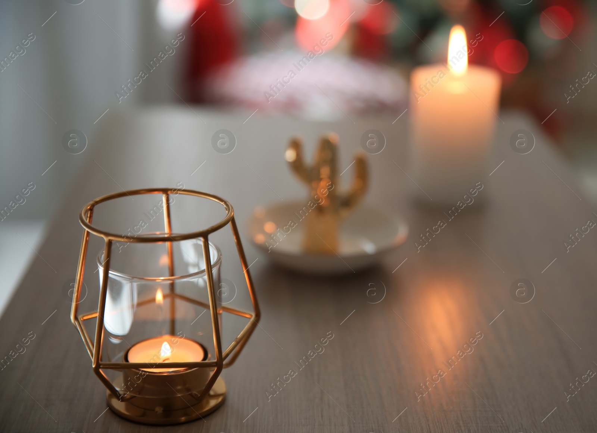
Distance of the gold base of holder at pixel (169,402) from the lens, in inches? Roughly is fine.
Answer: 18in
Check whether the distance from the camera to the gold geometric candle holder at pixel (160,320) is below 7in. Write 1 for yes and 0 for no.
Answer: 0
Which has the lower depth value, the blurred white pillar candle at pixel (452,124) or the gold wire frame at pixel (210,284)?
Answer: the gold wire frame
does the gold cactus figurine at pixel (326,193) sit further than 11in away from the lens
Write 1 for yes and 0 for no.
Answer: 1
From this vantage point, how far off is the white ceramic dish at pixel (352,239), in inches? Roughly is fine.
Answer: 25in
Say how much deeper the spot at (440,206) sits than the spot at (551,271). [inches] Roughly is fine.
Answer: 5in
